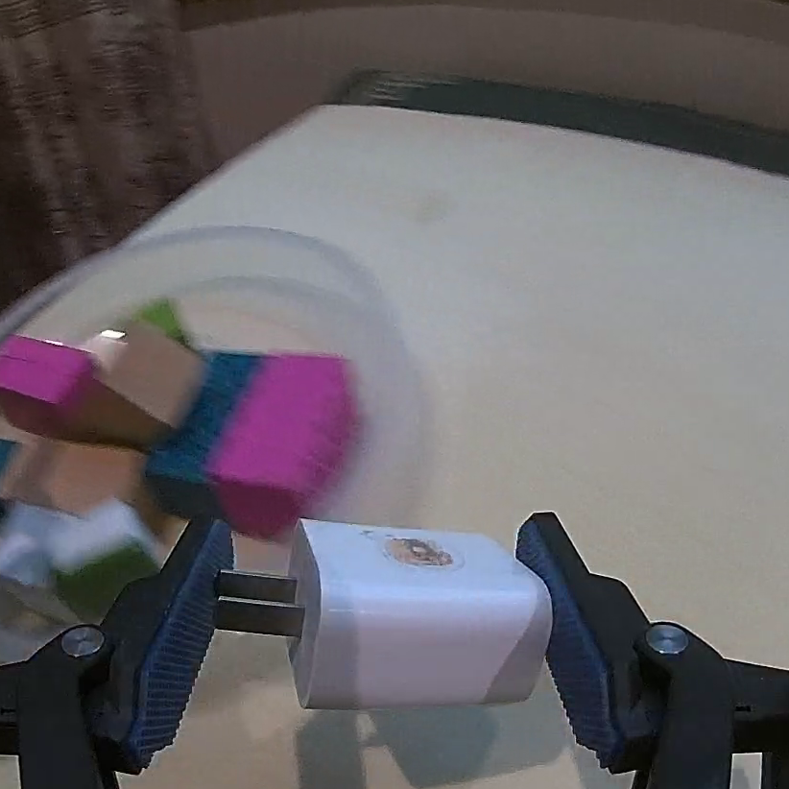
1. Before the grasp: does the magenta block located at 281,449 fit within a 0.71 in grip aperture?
No.
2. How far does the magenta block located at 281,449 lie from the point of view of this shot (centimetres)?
17.8
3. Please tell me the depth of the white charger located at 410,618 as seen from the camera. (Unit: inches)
3.6
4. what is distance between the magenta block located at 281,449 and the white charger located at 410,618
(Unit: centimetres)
9.5
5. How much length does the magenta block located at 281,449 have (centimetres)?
6.6
